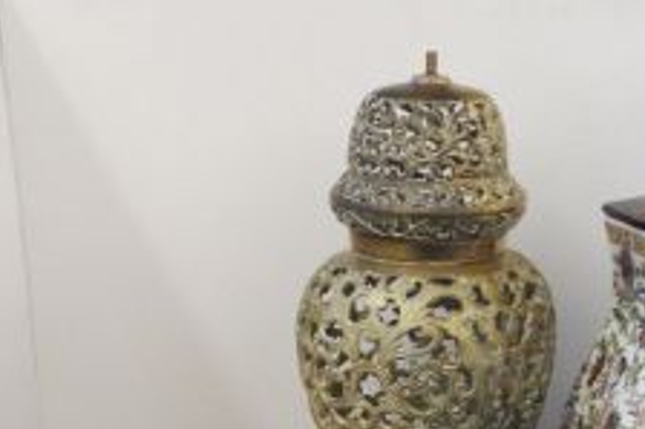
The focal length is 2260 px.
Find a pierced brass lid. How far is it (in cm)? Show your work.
Location: (427, 165)
Opposite edges: (349, 139), (522, 194)
Size in pixels = √((522 - 349)² + (194 - 139)²) = 182 px
True size ≈ 14.5 cm
Distance = focal length · true size / size in pixels = 2260 · 14.5 / 182 = 180.1 cm
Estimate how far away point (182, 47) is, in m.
2.017
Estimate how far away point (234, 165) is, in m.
2.051
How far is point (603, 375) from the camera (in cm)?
185.6
